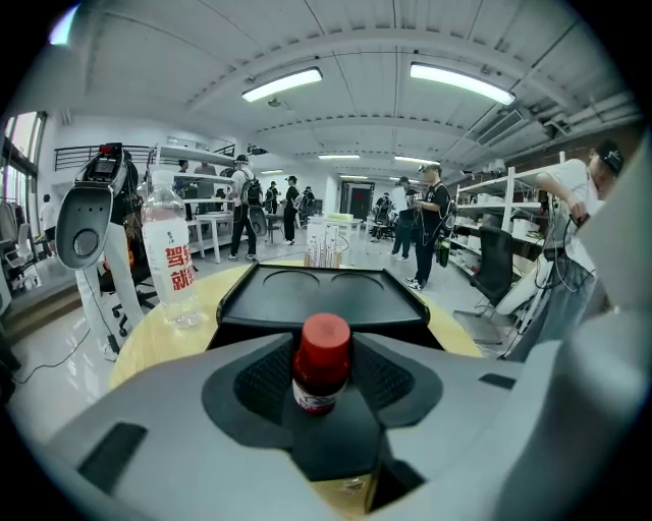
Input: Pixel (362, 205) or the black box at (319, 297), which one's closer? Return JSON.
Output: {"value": "black box at (319, 297)"}
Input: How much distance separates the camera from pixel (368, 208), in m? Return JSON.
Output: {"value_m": 4.848}
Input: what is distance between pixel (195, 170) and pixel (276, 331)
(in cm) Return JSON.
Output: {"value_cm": 407.7}
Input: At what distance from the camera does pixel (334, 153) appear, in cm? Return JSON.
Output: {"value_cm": 442.9}
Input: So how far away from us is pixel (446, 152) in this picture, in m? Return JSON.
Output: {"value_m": 3.001}
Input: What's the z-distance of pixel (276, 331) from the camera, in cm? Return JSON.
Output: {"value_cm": 13.9}
